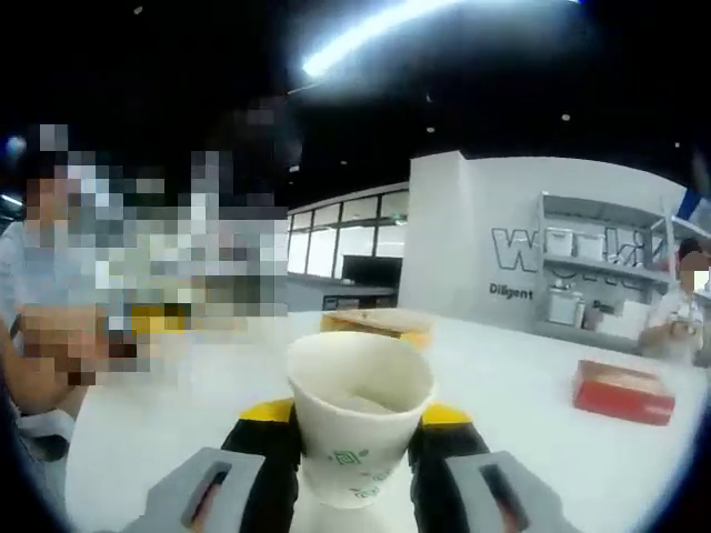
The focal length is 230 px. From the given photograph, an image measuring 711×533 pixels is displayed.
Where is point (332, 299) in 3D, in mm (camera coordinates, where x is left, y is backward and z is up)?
(218, -2406, -89)

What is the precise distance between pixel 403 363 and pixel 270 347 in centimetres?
37.6

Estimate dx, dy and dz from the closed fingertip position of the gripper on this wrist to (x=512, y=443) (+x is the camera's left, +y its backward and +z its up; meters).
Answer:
(-0.163, -0.046, -0.113)

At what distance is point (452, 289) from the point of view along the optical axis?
8.110 ft

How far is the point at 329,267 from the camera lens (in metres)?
4.726

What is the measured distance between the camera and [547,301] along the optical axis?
1475 mm

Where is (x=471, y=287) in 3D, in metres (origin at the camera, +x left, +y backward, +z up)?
(-1.327, -2.430, 0.041)

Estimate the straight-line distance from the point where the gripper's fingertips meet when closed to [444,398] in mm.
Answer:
226

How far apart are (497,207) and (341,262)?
9.869 ft

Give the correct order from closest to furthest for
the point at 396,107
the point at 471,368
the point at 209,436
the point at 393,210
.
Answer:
1. the point at 209,436
2. the point at 471,368
3. the point at 396,107
4. the point at 393,210

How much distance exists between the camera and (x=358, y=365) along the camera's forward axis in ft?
0.391

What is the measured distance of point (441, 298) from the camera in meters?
2.547

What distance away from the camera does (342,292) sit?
246.4cm

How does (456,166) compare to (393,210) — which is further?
(393,210)

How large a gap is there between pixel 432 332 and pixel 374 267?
3.018m

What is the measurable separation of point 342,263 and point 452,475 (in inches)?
166.59

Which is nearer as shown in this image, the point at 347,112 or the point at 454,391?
the point at 454,391

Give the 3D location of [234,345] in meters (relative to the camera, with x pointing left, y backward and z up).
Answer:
(0.226, -0.399, -0.105)

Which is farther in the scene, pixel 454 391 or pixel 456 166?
pixel 456 166

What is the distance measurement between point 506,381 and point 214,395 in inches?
18.14

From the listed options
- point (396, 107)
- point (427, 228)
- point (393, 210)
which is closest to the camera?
point (396, 107)

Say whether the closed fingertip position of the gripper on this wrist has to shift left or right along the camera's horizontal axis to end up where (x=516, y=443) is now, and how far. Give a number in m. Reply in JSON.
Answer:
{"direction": "right", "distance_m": 0.167}

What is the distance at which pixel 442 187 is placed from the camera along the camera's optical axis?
2.459 m

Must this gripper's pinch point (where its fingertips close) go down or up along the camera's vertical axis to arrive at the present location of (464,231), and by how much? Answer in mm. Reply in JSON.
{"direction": "up", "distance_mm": 718}

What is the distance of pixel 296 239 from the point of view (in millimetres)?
5358

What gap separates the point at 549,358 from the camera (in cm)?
45.8

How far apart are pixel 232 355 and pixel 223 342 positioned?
0.233 feet
